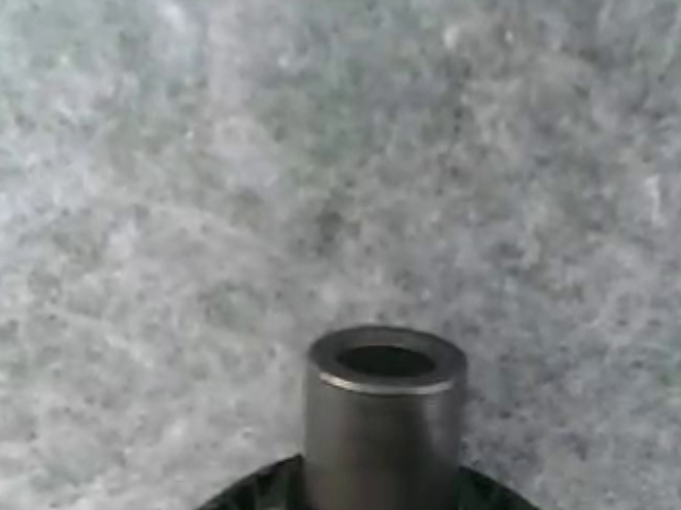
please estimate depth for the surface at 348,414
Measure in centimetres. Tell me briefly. About 10 cm from the camera.
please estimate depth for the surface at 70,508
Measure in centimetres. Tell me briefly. About 13 cm from the camera.
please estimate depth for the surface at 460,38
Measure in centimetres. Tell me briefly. About 11 cm from the camera.
